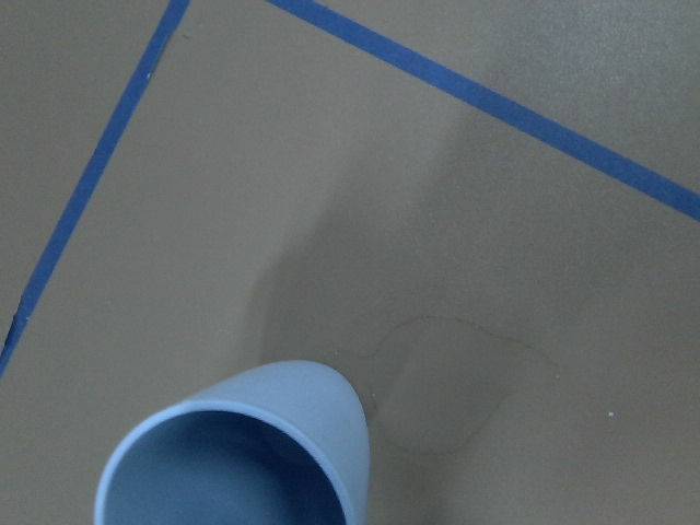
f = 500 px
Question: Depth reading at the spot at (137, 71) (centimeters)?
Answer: 24.8 cm

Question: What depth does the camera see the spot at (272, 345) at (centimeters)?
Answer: 24.5 cm

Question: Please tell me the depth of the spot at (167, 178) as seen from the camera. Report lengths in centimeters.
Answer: 25.0 cm

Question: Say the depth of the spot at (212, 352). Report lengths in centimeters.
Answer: 25.0 cm

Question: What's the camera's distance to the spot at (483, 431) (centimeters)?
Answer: 23.2 cm

